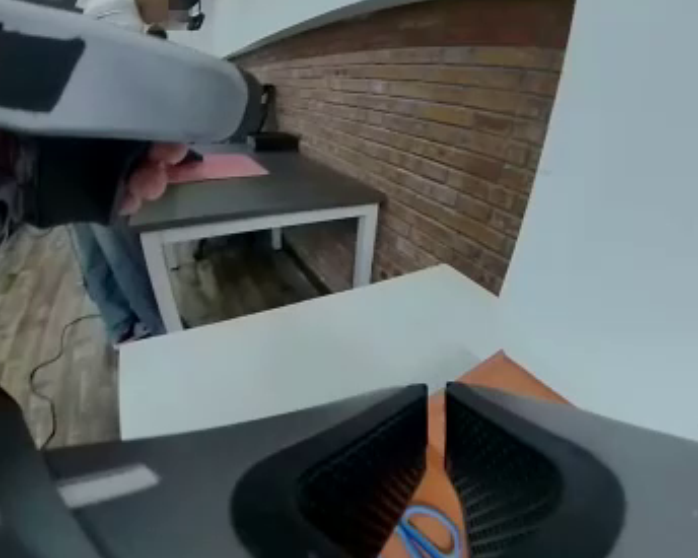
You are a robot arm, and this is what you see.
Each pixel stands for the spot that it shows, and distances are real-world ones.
The vector from the spot at pixel <583, 15> to the spot at pixel <364, 264> has a length of 115.9 centimeters.
The vector from the spot at pixel <595, 230> to the spot at pixel <650, 400> has a length of 29.3 centimeters.
The vector from the spot at pixel <425, 124> to the spot at pixel <246, 345> has a length of 80.9 centimeters.
The distance from the camera to the spot at pixel <583, 15> is 26.1 centimeters.
When the spot at pixel <650, 400> and the spot at pixel <366, 242> are compared by distance to the camera, the closer is the spot at pixel <650, 400>.
Relative to the camera, the spot at pixel <246, 345> sits at a depth of 42.3 centimeters.
Between the spot at pixel <364, 264> and the spot at pixel <595, 230>, the one that comes first in depth is the spot at pixel <595, 230>.
The range from the camera to the spot at pixel <425, 124> is 86.1 centimeters.
